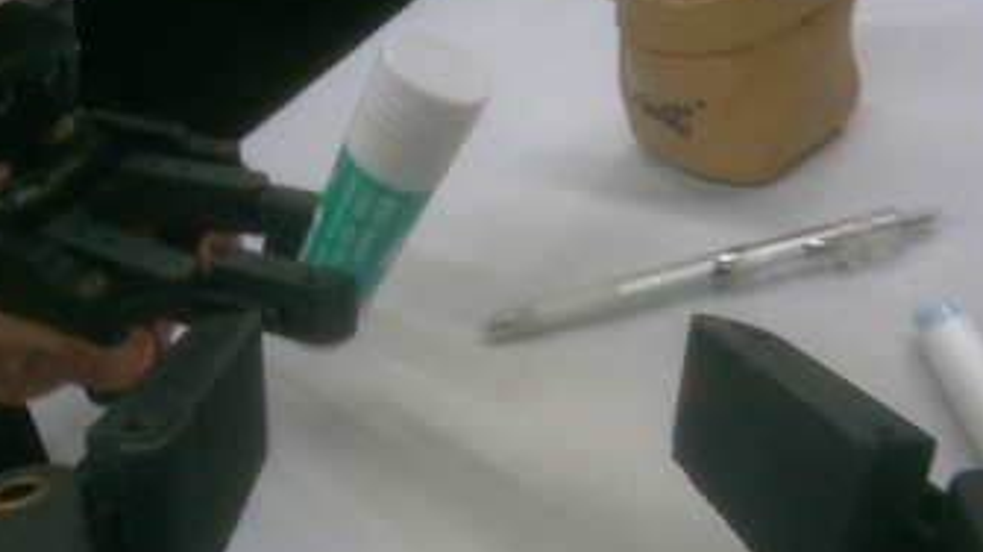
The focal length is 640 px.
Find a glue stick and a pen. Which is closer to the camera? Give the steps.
Glue stick: at (429, 86), depth ~ 13.0 cm
Pen: at (852, 242), depth ~ 20.1 cm
Compare the depths: 13.0 < 20.1
Closer to the camera: glue stick
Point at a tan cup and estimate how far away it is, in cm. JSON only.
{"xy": [740, 71], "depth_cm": 21.3}
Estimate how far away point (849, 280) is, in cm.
19.8
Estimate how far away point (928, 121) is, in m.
0.230
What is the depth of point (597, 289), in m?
0.231
